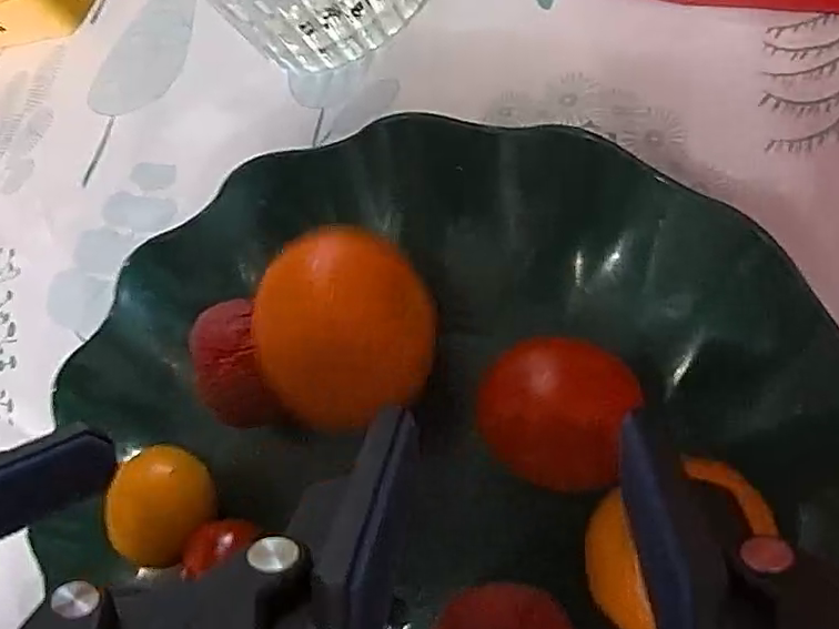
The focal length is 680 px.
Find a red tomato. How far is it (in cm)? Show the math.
Location: (559, 413)
Edge pixels: (531, 482), (579, 339)
Size in pixels = sqrt((579 - 531)^2 + (482 - 339)^2) = 151 px
Real size ≈ 3.3 cm
Depth = focal length * real size / size in pixels = 680 * 3.3 / 151 = 14.9 cm
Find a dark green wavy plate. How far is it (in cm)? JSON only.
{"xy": [792, 285], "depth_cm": 13.6}
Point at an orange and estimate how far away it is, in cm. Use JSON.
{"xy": [343, 330], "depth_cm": 14.3}
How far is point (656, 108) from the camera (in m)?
0.189
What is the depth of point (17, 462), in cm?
11.0
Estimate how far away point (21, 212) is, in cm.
24.5
